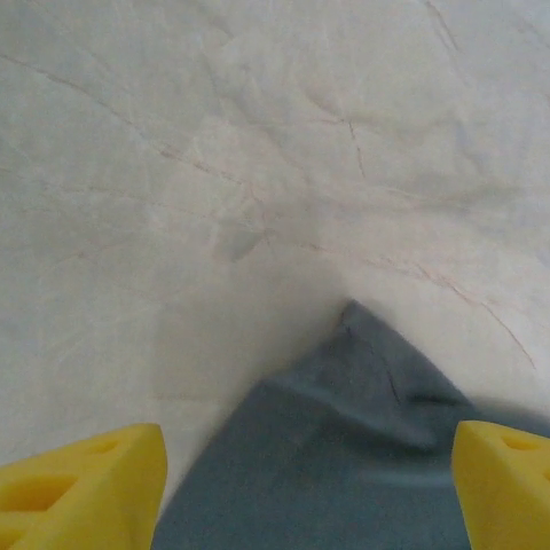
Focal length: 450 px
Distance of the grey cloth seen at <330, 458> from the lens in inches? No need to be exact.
5 in
